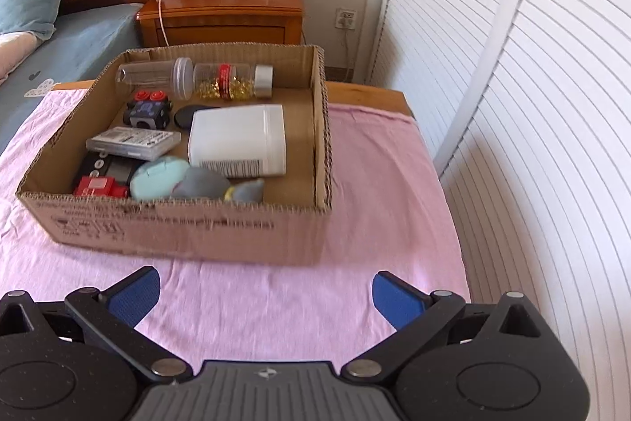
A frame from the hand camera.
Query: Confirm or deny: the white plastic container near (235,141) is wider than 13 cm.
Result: No
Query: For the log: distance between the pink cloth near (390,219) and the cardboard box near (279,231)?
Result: 13 cm
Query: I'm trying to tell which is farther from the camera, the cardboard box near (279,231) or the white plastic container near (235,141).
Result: The white plastic container
